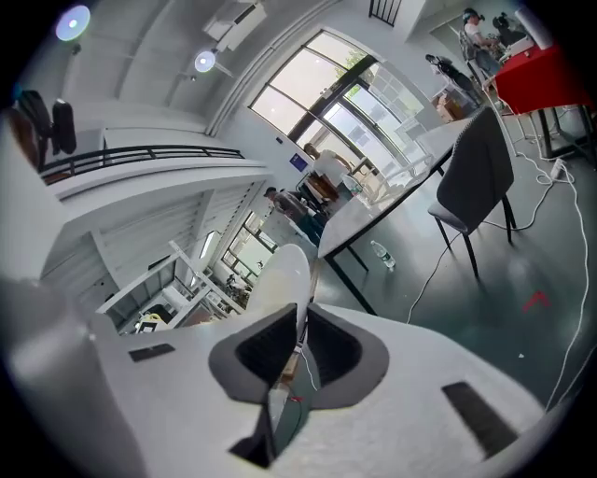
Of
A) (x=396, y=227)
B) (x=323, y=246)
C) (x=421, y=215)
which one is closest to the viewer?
(x=323, y=246)

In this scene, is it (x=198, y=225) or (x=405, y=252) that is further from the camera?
(x=198, y=225)

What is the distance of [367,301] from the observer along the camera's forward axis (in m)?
1.15

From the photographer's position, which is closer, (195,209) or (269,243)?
(195,209)

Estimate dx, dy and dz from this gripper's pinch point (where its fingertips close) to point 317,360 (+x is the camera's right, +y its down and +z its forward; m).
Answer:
(0.021, 0.045, -0.020)

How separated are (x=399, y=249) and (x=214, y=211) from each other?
12.775 ft

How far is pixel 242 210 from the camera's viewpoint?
450.2cm

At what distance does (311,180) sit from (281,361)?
11.686 feet

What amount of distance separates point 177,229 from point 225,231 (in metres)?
2.42

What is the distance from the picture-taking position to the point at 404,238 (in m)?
1.31

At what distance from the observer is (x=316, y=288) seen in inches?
84.39

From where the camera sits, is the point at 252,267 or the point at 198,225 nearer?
the point at 198,225

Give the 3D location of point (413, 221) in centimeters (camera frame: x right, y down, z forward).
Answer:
(129.7, -13.8, 133.4)

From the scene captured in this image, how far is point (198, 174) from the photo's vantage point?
5.981ft

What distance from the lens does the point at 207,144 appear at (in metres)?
3.01

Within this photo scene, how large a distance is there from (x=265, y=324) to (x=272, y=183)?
4322mm

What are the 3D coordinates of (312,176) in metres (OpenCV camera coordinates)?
(0.318, -1.429, 3.366)

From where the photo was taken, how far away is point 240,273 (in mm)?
5069

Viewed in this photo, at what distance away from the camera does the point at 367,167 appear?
3.30 metres

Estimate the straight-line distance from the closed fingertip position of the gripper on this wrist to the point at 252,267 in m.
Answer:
5.58

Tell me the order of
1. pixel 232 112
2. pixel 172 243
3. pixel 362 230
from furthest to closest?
pixel 232 112 > pixel 172 243 > pixel 362 230

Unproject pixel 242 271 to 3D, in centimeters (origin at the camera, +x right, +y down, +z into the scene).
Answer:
(-215.9, 143.0, 507.9)

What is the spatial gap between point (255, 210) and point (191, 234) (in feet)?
6.88

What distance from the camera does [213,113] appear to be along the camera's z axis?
3.00 metres

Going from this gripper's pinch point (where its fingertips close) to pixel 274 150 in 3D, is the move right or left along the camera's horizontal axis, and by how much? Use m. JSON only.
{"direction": "left", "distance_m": 0.697}

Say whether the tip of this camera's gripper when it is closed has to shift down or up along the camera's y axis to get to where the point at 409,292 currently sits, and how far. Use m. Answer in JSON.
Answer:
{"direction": "down", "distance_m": 0.392}

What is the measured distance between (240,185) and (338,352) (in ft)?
13.46
